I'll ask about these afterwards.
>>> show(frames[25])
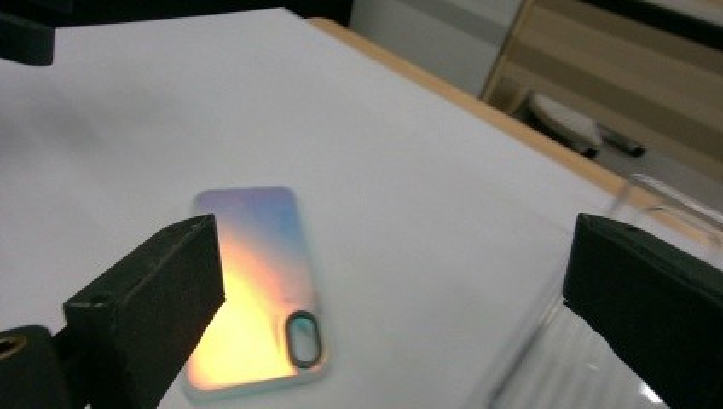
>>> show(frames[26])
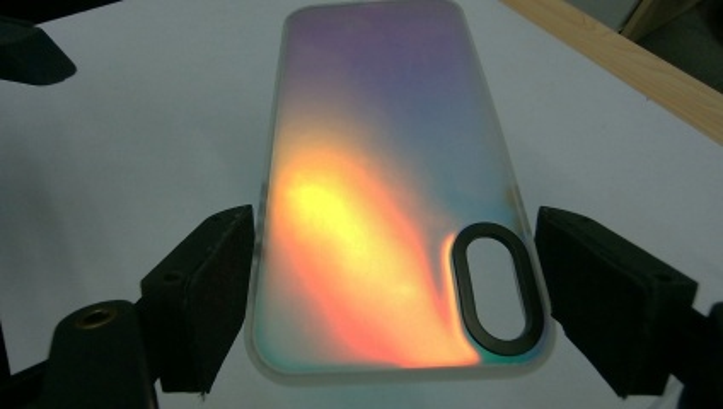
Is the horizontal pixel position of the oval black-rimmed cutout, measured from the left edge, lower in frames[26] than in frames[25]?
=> no
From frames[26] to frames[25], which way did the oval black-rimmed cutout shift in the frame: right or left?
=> left
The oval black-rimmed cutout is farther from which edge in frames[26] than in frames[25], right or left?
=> left
